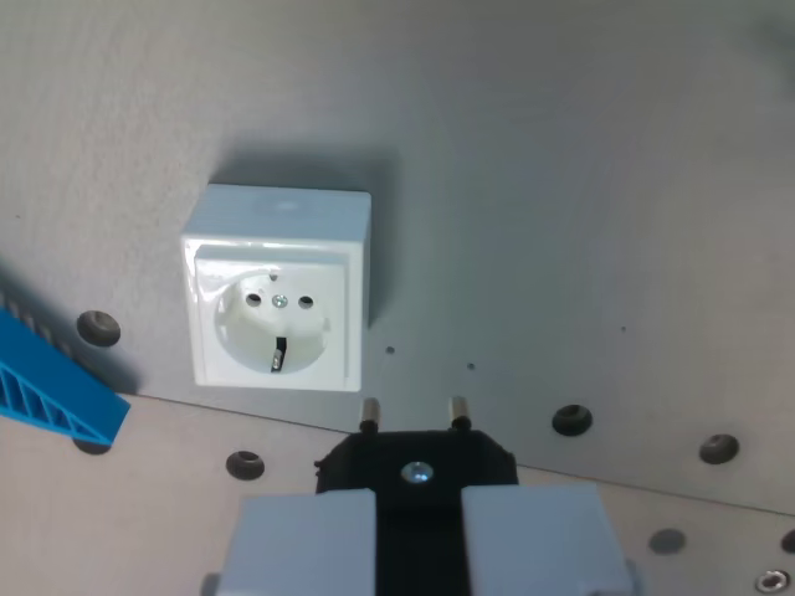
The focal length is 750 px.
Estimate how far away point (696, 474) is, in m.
0.354
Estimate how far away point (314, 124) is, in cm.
27.6
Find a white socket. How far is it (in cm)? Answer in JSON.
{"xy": [275, 257], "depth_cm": 25.1}
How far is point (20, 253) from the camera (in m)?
0.301
